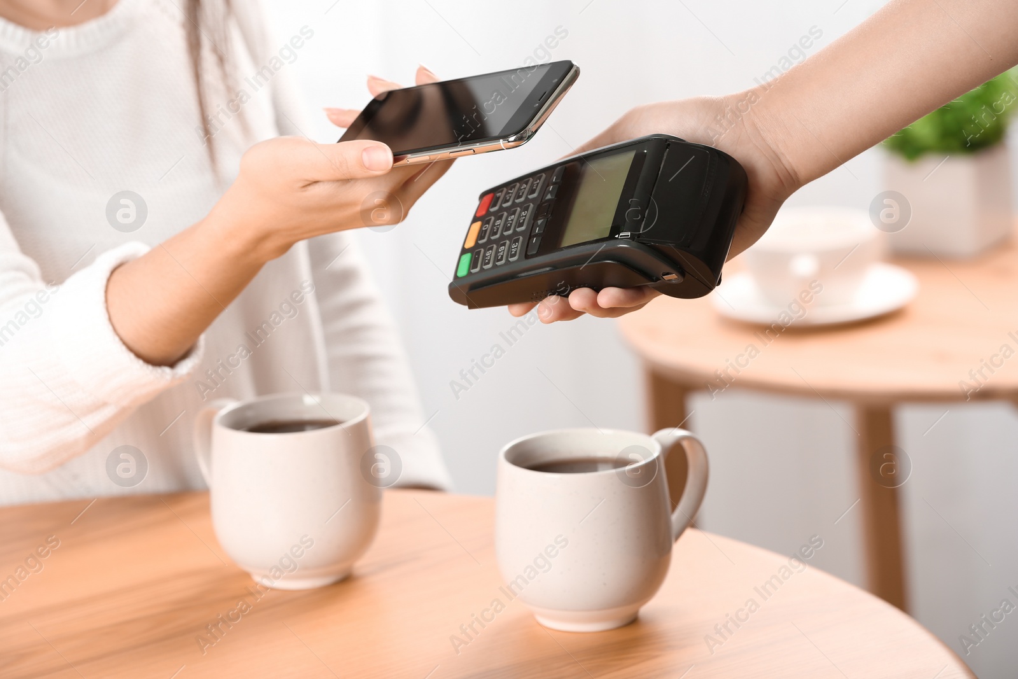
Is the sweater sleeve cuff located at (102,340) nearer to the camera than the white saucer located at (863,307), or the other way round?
sweater sleeve cuff
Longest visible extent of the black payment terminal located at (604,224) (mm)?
164
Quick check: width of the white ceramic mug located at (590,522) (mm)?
115
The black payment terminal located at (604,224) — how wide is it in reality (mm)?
76
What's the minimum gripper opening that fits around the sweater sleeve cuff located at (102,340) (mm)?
82
